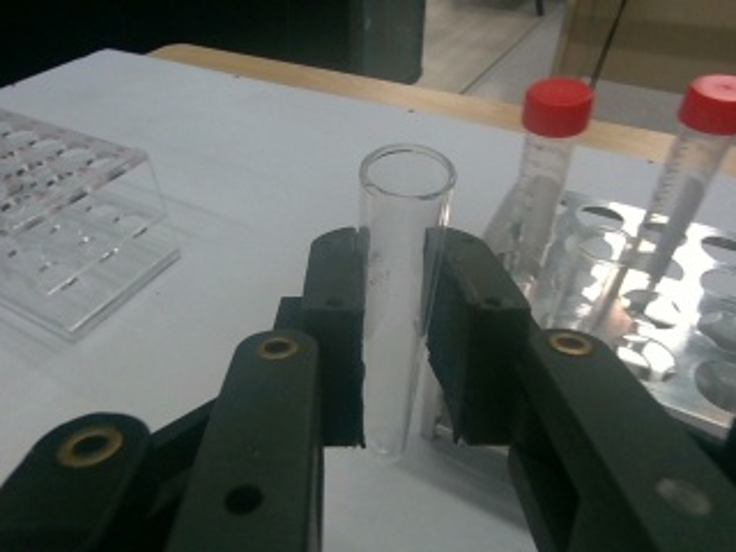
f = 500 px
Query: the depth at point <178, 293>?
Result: 0.280 m
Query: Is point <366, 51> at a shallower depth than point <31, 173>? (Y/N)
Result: N
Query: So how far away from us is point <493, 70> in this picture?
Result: 2.387 m
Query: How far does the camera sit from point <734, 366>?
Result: 0.151 m
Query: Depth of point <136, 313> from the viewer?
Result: 0.268 m
